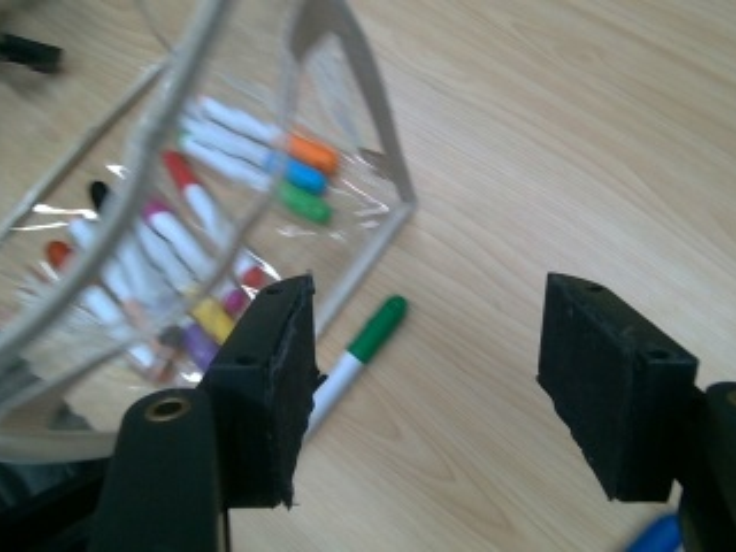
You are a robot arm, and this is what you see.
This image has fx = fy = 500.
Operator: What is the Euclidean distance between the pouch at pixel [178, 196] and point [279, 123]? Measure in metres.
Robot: About 0.092 m
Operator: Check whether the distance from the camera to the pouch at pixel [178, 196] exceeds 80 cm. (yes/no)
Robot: No
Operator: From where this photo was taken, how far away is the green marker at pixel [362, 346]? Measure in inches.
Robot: About 11.9 in
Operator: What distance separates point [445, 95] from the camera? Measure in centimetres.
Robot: About 37.0 cm
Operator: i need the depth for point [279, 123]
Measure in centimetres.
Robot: About 37.7 cm
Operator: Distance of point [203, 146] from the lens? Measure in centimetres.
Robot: About 36.5 cm
